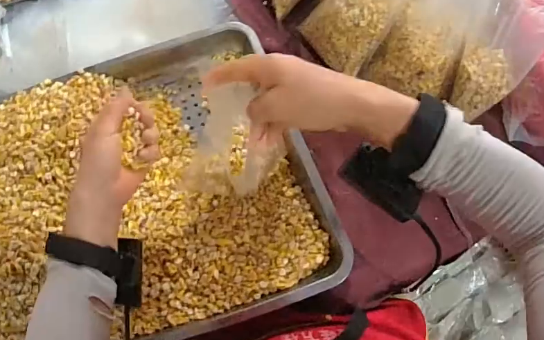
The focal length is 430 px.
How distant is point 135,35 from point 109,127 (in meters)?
0.278

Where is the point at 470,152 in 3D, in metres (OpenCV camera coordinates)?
(0.141, -0.007, 0.280)

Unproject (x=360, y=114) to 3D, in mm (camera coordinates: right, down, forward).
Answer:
(63, -39, 298)

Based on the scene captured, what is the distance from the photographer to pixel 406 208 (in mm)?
330

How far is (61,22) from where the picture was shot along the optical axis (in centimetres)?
59.7

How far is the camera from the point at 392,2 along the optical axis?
0.539m

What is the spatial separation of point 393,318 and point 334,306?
8.2cm

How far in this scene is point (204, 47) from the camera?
0.601m

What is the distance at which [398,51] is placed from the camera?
0.555 m

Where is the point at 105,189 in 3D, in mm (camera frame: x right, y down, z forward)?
(-151, 23, 368)

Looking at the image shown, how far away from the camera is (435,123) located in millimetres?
288

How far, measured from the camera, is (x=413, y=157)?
301 mm

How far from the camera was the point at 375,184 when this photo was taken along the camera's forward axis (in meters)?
0.325

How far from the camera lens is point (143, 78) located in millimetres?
604
